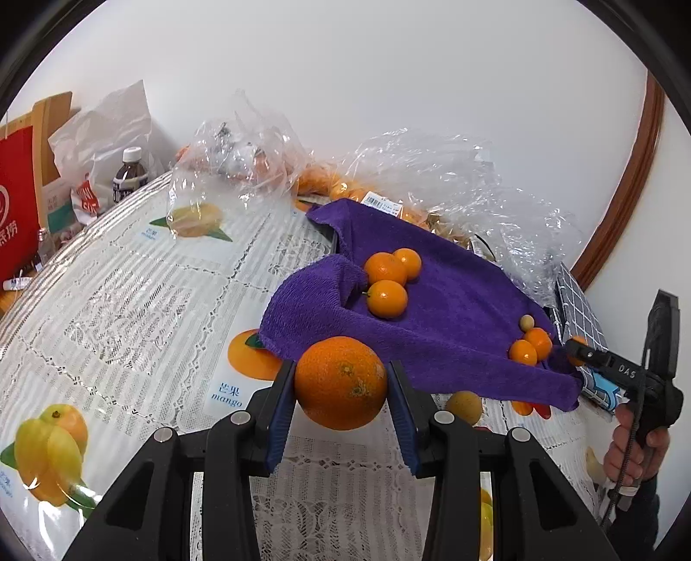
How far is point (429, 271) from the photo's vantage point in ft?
1.05

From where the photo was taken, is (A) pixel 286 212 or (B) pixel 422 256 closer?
(A) pixel 286 212

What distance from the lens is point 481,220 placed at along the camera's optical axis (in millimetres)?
383

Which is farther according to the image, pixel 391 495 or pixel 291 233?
pixel 291 233

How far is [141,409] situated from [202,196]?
0.669 ft

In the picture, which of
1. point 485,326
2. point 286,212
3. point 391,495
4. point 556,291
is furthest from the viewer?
point 556,291

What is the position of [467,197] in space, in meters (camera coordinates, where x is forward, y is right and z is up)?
(0.397, 0.218, 0.175)

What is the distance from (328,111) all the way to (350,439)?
474 millimetres

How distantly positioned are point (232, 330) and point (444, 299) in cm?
22.3

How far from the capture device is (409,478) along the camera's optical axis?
126mm

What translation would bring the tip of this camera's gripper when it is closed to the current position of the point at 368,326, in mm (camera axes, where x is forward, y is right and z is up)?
(27, 16, 18)

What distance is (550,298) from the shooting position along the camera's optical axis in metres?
0.33

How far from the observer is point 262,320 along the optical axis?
164mm

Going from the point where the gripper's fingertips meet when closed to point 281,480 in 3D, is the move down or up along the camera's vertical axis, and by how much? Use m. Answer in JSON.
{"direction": "down", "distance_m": 0.053}

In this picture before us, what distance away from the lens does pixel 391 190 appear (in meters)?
0.39

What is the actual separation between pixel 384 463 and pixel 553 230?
382 millimetres

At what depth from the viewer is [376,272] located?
232 millimetres

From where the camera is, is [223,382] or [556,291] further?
[556,291]

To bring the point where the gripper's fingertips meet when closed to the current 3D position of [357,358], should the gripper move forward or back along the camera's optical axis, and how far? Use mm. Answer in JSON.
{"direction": "back", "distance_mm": 27}

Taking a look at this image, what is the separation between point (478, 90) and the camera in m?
0.33

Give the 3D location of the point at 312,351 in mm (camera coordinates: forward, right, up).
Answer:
(108, -12, -21)

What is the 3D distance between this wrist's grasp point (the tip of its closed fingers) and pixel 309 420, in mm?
37

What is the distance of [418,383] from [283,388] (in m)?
0.12

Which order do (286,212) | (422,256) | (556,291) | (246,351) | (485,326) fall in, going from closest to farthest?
(246,351), (485,326), (286,212), (422,256), (556,291)

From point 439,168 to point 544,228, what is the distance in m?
0.20

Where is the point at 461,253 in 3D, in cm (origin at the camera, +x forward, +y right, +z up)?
(34.7, 17.1, 6.5)

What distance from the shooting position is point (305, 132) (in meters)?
0.40
